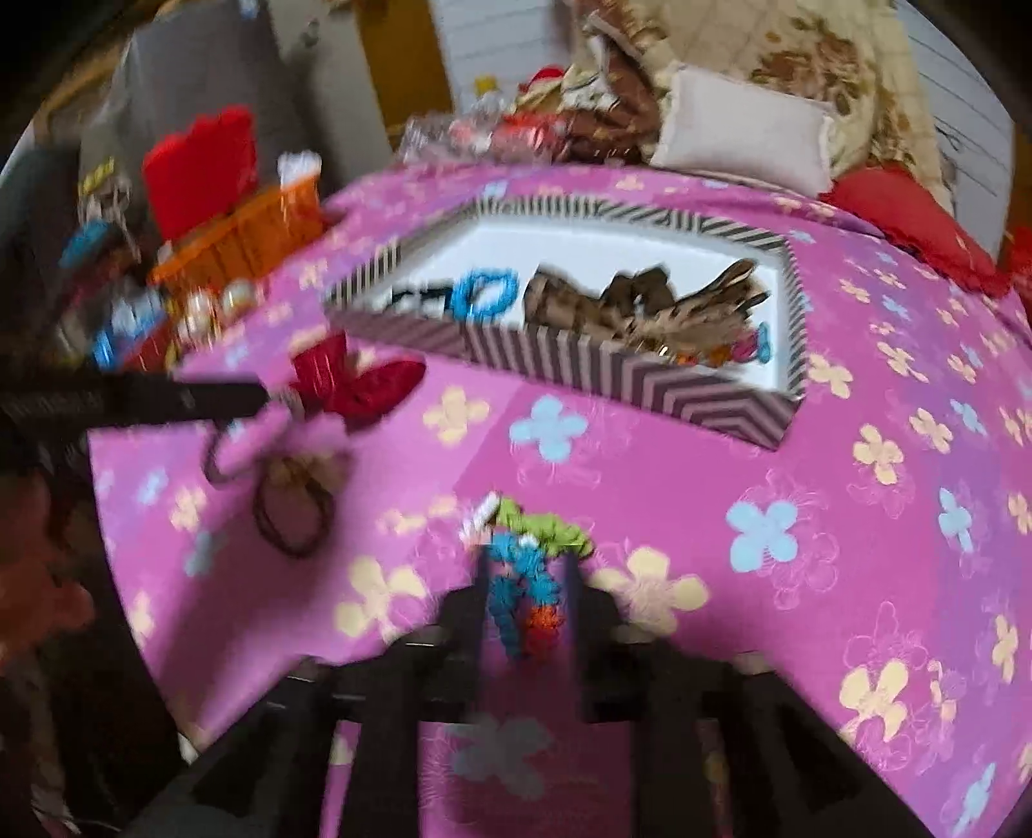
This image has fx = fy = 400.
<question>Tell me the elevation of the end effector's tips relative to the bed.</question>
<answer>2.6 centimetres</answer>
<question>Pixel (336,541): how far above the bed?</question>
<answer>0.0 centimetres</answer>
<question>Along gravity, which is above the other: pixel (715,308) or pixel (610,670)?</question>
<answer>Pixel (610,670)</answer>
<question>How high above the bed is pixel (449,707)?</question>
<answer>7.0 centimetres</answer>
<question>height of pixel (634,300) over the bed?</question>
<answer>1.7 centimetres</answer>
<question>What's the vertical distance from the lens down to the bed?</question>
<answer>15.0 centimetres</answer>
